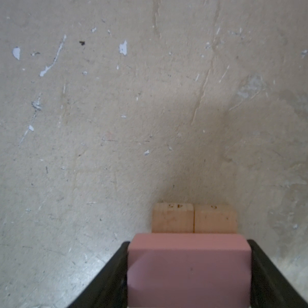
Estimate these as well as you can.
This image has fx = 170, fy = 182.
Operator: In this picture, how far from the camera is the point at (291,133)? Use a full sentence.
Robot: The camera is separated from the point at (291,133) by 99 millimetres.
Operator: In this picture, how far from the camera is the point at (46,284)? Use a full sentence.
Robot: The camera is separated from the point at (46,284) by 131 millimetres.
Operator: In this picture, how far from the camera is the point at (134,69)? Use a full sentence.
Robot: The camera is separated from the point at (134,69) by 119 millimetres.
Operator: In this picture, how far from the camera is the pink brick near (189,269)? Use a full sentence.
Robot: The camera is separated from the pink brick near (189,269) by 76 millimetres.
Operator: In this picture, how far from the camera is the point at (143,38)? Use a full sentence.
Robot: The camera is separated from the point at (143,38) by 118 millimetres.
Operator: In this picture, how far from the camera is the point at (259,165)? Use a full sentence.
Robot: The camera is separated from the point at (259,165) by 103 millimetres.
